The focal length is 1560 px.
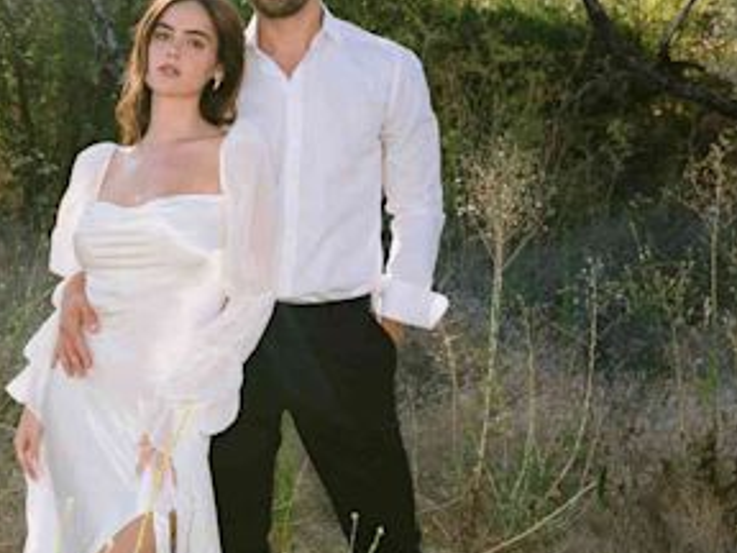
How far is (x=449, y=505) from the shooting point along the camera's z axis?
4987 millimetres

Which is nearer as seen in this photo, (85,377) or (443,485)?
(85,377)

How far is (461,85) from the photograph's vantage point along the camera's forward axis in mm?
9064

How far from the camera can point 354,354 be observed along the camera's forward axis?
3335 mm

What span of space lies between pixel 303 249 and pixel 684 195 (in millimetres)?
5483

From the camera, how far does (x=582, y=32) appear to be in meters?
9.69

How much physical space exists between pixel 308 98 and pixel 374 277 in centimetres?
41

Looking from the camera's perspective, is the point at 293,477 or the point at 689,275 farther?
the point at 689,275

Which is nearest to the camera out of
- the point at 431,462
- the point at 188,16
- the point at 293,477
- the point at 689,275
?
the point at 188,16

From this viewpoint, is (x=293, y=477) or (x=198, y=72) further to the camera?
(x=293, y=477)

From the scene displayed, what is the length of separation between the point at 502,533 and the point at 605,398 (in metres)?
1.24

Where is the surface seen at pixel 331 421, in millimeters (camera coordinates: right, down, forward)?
(-78, 305, 3296)

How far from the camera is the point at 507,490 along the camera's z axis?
5019 mm

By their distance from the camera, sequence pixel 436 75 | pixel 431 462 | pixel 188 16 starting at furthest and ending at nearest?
pixel 436 75 → pixel 431 462 → pixel 188 16

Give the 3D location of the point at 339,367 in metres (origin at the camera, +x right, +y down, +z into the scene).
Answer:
(-0.06, 0.19, 3.32)

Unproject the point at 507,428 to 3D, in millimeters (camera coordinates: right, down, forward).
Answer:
(474, 520, 5358)

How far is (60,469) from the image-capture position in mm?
3311

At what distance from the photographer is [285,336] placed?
331 cm

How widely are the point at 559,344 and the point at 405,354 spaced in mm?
725

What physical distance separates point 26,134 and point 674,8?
4106 millimetres

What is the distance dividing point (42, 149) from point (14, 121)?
0.87 ft

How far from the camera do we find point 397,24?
31.3ft

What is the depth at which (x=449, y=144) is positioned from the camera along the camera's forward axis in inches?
336
